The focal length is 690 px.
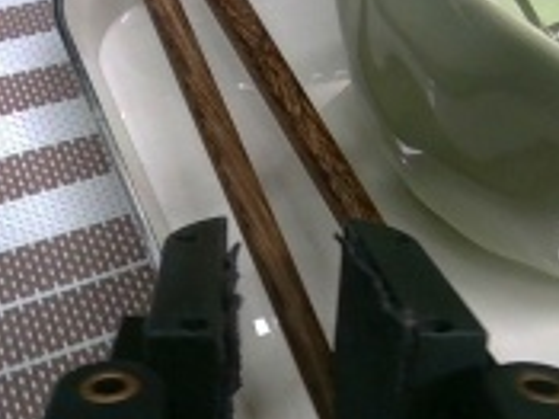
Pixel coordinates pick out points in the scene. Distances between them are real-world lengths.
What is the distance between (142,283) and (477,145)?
66mm

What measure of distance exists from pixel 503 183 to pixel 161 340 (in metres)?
0.06

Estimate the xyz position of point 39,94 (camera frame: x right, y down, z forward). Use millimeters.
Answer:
(-55, -26, 155)

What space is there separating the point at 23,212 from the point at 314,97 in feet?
0.23

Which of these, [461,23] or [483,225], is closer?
[461,23]

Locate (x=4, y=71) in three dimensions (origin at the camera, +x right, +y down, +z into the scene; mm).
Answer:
(-64, -32, 157)

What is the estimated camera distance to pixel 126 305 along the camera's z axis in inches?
5.05

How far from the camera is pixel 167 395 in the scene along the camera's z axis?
0.07 m

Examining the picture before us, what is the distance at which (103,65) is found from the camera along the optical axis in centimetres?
15.8

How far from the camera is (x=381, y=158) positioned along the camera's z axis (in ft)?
0.50

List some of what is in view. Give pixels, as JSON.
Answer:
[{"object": "chopsticks", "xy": [228, 148]}]

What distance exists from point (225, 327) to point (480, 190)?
51 mm

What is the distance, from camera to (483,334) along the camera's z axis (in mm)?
75

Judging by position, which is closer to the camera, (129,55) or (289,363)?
(289,363)

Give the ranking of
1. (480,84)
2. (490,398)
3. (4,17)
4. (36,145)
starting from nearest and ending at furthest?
(490,398) < (480,84) < (36,145) < (4,17)

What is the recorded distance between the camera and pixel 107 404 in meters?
0.07

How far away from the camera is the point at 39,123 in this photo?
15.0 centimetres

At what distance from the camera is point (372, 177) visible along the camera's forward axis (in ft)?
0.49
